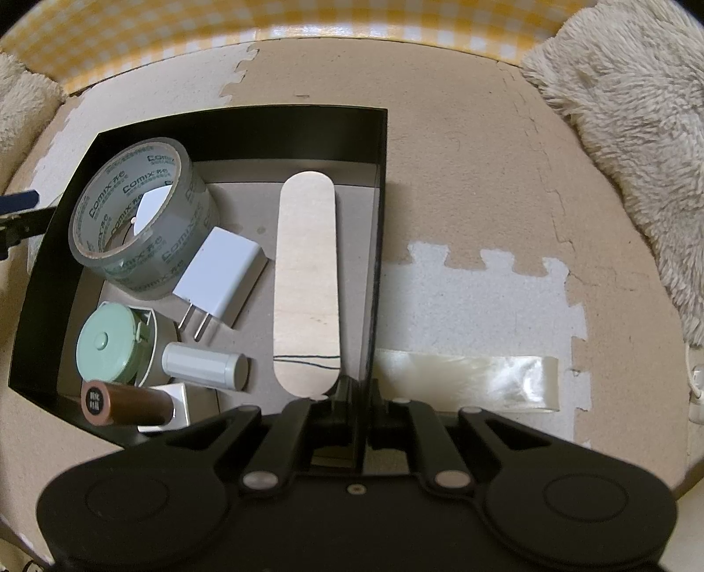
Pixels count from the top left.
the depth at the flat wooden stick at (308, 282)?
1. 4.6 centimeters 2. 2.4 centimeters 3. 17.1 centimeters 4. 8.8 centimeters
3
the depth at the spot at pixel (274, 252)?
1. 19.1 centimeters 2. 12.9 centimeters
1
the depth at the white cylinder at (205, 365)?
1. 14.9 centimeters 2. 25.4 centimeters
1
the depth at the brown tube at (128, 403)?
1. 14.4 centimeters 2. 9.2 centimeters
2
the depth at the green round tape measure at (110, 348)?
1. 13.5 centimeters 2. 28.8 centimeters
1
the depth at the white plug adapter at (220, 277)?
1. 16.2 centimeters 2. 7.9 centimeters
1
